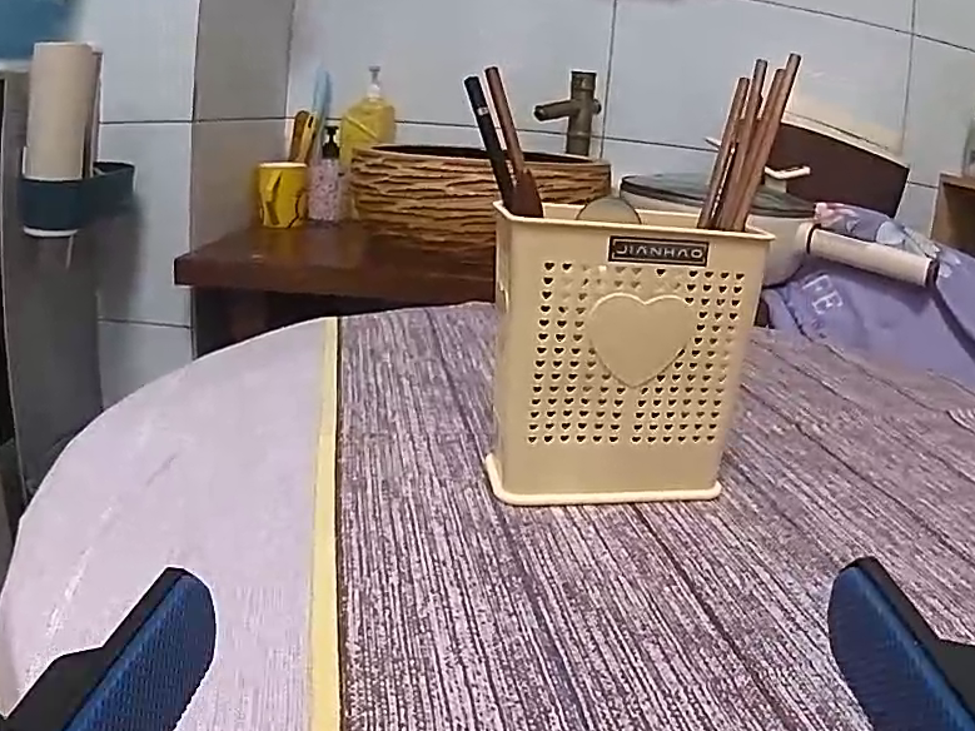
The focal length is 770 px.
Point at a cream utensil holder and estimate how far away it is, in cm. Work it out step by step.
Pixel: (625, 328)
Opposite edges: (498, 352), (743, 362)
Size in pixels = sqrt((743 - 498)^2 + (362 - 352)^2) = 245 px
Actual size ≈ 13.3 cm
Distance from the camera = focal length * actual size / size in pixels = 770 * 13.3 / 245 = 41.8 cm
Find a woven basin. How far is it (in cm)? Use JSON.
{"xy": [431, 198], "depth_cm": 97.3}
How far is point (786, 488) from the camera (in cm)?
44.7
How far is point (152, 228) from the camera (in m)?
1.007
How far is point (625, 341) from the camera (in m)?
0.389
